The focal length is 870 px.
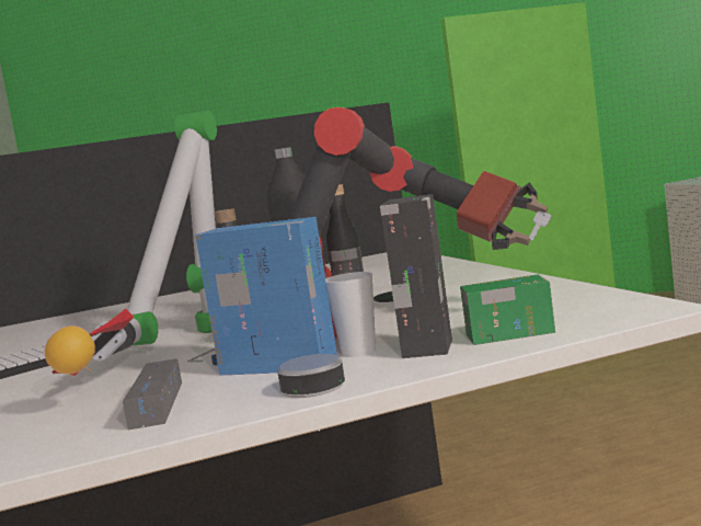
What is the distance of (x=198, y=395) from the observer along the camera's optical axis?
1.174m

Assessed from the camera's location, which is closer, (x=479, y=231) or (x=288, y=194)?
(x=479, y=231)

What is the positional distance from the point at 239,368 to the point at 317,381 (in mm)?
205

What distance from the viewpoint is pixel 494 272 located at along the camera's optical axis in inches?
69.71

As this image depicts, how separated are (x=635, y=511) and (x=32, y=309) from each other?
1.523 m

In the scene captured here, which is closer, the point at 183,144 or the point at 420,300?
the point at 420,300

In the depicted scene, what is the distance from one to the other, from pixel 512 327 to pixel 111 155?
1.213 meters

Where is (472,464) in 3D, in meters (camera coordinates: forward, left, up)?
(2.538, -0.359, -0.590)

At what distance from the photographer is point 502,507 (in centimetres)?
222.5

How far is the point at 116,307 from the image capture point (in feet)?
6.748

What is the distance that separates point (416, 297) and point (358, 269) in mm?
404

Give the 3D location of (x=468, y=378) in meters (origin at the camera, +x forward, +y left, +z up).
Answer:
(1.106, -0.151, -0.148)

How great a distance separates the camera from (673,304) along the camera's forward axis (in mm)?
1283

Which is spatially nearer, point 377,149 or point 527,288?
point 527,288

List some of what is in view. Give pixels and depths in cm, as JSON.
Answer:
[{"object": "can", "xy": [311, 375], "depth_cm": 107.8}, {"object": "box", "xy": [416, 276], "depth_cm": 117.9}]

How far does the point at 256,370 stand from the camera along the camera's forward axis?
4.062 feet

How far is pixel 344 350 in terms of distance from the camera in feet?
4.125

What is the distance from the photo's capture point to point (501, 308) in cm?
121.1
